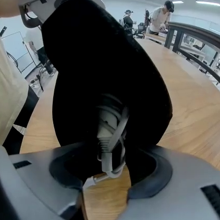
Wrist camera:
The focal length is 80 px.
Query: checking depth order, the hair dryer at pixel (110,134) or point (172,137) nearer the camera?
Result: The hair dryer at pixel (110,134)
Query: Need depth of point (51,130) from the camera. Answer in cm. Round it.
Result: 16 centimeters
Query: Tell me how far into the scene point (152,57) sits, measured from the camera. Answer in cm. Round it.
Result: 35 centimeters
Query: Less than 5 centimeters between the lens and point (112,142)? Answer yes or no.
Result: No
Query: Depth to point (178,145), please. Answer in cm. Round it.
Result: 12 centimeters
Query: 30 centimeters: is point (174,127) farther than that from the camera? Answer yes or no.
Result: No
